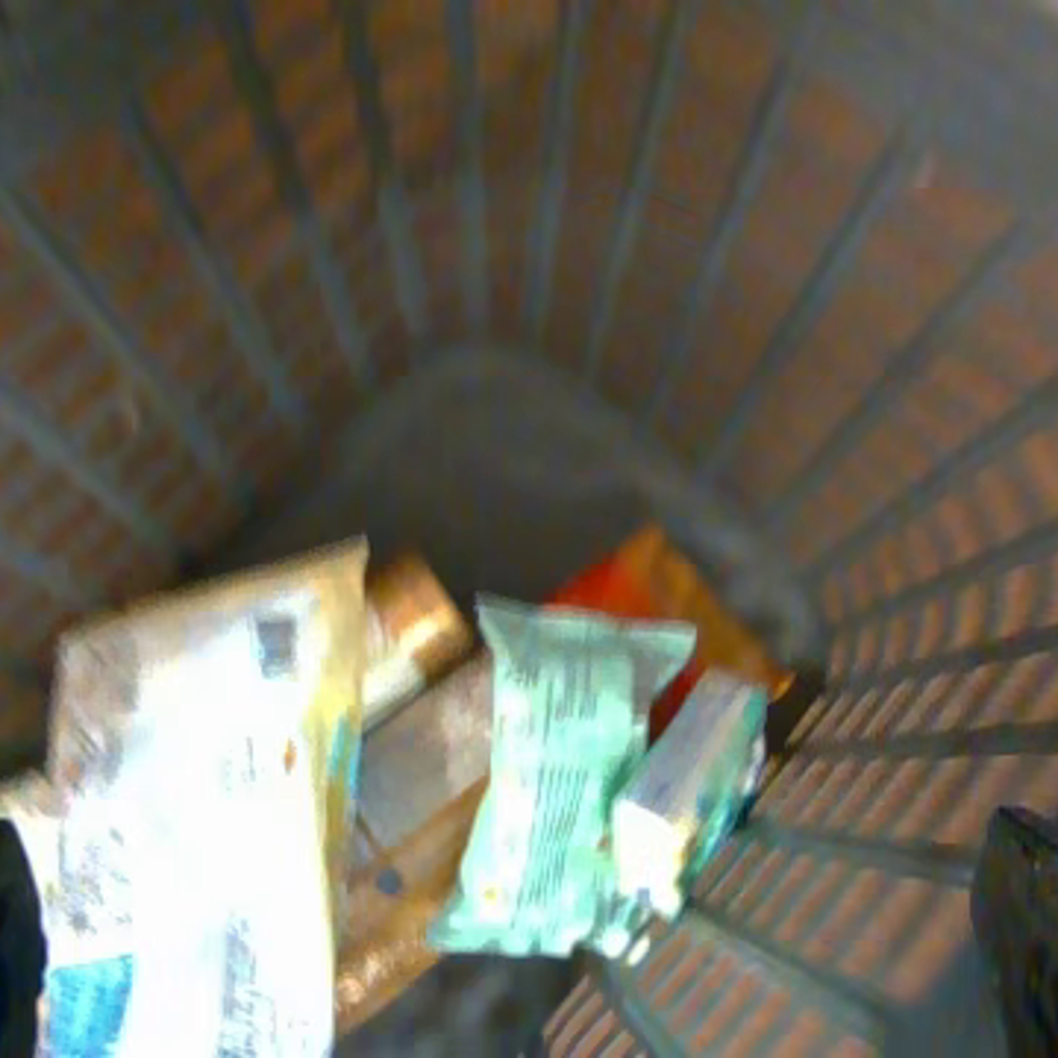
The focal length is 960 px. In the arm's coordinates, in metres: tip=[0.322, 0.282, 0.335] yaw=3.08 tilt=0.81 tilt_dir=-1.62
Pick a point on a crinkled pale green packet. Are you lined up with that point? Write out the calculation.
Crinkled pale green packet: pixel (551, 771)
Going straight down, the gripper lands at: (516, 878)
Gap right in the picture ≈ 0.012 m
Gap up in the picture ≈ 0.035 m
Picture right, in the arm's axes = (cos(yaw), sin(yaw)) = (cos(3.08), sin(3.08)) = (-0.998, 0.062)
Picture up, in the arm's axes = (-sin(yaw), cos(yaw)) = (-0.062, -0.998)
Move = gap right × picture right + gap up × picture up = 0.012 × (-0.998, 0.062) + 0.035 × (-0.062, -0.998) = (-0.014, -0.034) m
New position = tip + move = (0.322, 0.282) + (-0.014, -0.034) = (0.308, 0.248) m
Distance to move = √((-0.014)² + (-0.034)²) = 0.037 m
Lined up (within 0.02 m)? 0.037 ≥ 0.02, so no
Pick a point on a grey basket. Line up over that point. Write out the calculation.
Grey basket: pixel (977, 442)
Going straight down, the gripper lands at: (516, 878)
Gap right in the picture ≈ 0.135 m
Gap up in the picture ≈ 0.120 m
Picture right, in the arm's axes = (cos(yaw), sin(yaw)) = (cos(3.08), sin(3.08)) = (-0.998, 0.062)
Picture up, in the arm's axes = (-sin(yaw), cos(yaw)) = (-0.062, -0.998)
Move = gap right × picture right + gap up × picture up = 0.135 × (-0.998, 0.062) + 0.120 × (-0.062, -0.998) = (-0.142, -0.111) m
New position = tip + move = (0.322, 0.282) + (-0.142, -0.111) = (0.180, 0.171) m
Distance to move = √((-0.142)² + (-0.111)²) = 0.180 m
Lined up to begin with (within 0.02 m)? 0.180 ≥ 0.02, so no
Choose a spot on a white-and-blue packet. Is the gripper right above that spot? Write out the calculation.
White-and-blue packet: pixel (201, 809)
Going straight down, the gripper lands at: (516, 878)
Gap right in the picture ≈ -0.106 m
Gap up in the picture ≈ 0.020 m
Picture right, in the arm's axes = (cos(yaw), sin(yaw)) = (cos(3.08), sin(3.08)) = (-0.998, 0.062)
Picture up, in the arm's axes = (-sin(yaw), cos(yaw)) = (-0.062, -0.998)
Move = gap right × picture right + gap up × picture up = -0.106 × (-0.998, 0.062) + 0.020 × (-0.062, -0.998) = (0.105, -0.027) m
New position = tip + move = (0.322, 0.282) + (0.105, -0.027) = (0.427, 0.255) m
Distance to move = √(0.105² + (-0.027)²) = 0.108 m
Lined up (within 0.02 m)? 0.108 ≥ 0.02, so no
